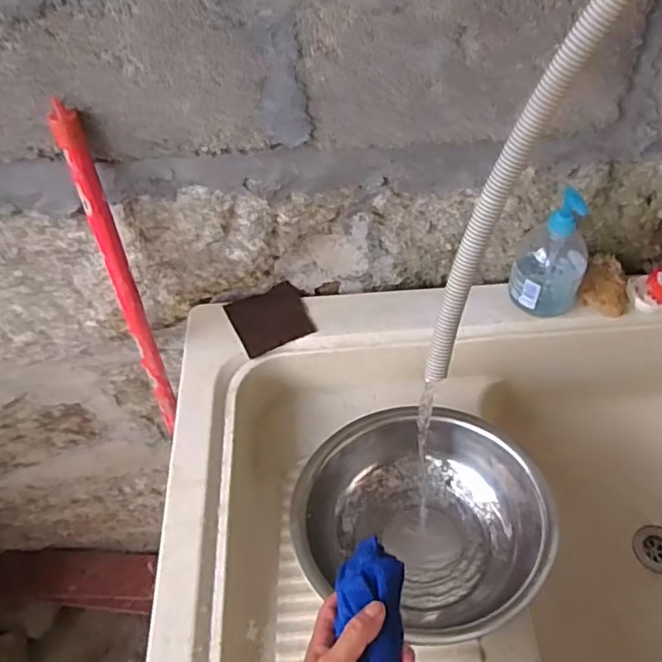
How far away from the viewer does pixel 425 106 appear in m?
0.584

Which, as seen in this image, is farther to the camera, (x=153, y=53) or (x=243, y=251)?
(x=243, y=251)

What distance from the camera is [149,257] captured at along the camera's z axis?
71.0 cm

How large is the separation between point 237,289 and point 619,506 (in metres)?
0.597

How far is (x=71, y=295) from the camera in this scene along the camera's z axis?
2.473 feet

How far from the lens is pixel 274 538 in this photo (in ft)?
2.097

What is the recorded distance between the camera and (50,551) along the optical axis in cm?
131.9

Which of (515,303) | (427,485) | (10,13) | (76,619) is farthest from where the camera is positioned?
(76,619)

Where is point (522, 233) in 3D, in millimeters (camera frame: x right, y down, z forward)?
(244, -120, 739)

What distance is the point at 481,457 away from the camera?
64.6 cm

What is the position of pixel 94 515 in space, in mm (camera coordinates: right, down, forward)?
(-468, 378, 1231)

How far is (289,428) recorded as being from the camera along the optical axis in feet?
2.494

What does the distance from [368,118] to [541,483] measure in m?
0.405

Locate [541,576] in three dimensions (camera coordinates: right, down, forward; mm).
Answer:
(199, 231, 526)

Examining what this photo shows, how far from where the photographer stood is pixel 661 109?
60.0 centimetres

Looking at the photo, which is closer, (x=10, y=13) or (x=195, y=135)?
(x=10, y=13)

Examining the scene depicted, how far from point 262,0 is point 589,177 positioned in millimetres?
402

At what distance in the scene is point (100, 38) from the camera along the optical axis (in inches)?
20.59

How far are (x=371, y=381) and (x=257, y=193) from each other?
11.15 inches

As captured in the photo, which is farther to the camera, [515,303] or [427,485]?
[515,303]

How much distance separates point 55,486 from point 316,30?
93.3cm

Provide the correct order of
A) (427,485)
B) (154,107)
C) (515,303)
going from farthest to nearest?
(515,303), (427,485), (154,107)

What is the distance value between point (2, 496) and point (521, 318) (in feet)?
3.247
